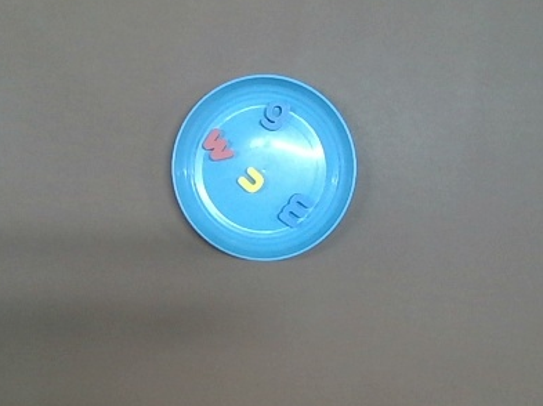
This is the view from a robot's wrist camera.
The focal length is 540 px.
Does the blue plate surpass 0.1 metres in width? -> Yes
